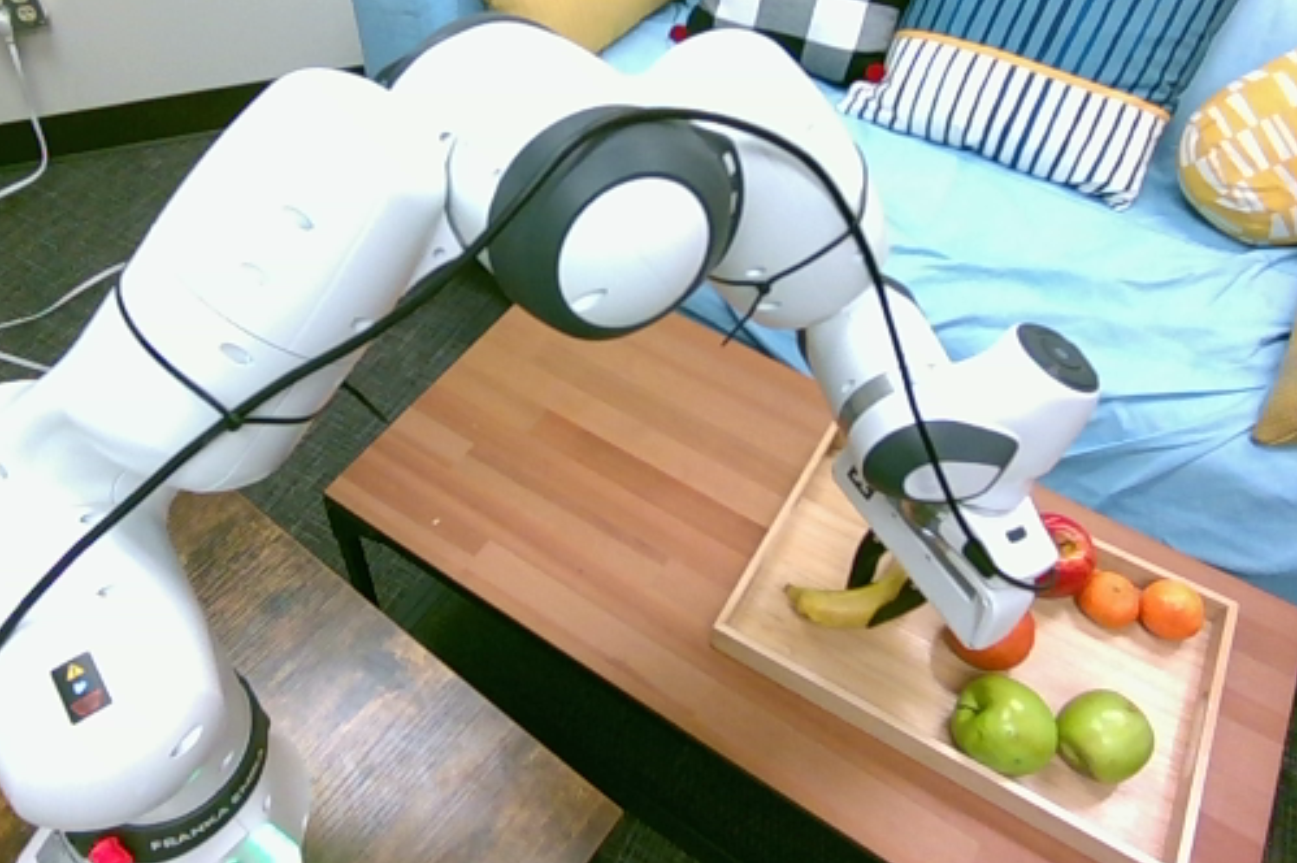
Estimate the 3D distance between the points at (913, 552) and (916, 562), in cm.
0.9
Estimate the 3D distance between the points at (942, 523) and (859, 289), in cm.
34.0
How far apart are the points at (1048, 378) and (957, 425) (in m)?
0.072
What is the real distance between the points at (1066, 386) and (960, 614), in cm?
23.6
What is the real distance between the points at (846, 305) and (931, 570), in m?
0.400
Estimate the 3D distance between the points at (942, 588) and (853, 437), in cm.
20.1
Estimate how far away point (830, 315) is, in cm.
58.0
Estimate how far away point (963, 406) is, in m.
0.726
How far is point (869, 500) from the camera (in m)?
0.929
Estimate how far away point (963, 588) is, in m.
0.847
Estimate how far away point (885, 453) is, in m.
0.732
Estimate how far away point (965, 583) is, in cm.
84.7
